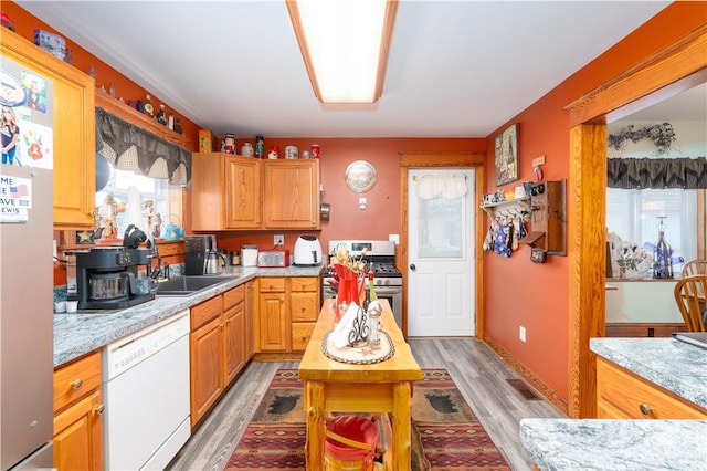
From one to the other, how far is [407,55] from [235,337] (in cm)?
253

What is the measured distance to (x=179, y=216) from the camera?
10.4ft

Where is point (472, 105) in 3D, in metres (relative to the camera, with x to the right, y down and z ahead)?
(1.08, -1.18, 2.86)

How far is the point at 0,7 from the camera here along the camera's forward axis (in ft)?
4.80

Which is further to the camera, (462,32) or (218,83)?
(218,83)

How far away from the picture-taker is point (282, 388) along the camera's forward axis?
265cm

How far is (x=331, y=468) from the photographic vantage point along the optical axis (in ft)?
4.54

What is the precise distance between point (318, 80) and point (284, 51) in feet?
1.21

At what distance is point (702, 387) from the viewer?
2.65ft

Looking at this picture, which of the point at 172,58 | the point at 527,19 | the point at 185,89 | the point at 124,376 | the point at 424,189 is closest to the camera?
the point at 124,376

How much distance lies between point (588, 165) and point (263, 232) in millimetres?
3229

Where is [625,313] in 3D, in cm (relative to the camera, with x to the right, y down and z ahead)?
(264, 76, 304)

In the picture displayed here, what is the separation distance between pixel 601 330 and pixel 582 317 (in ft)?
0.45

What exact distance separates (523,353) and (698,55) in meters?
2.40

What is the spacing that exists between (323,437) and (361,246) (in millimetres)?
2611

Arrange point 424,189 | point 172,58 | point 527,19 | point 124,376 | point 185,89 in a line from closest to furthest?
point 124,376, point 527,19, point 172,58, point 185,89, point 424,189

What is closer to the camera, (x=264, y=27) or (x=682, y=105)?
(x=264, y=27)

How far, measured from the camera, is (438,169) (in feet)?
12.8

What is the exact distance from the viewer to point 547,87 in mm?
2486

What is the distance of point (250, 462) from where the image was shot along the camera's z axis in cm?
179

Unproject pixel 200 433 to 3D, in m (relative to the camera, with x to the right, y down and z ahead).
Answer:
(-1.01, 1.31, 2.07)

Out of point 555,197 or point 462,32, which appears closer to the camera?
point 462,32

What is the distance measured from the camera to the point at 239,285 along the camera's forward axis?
279 cm
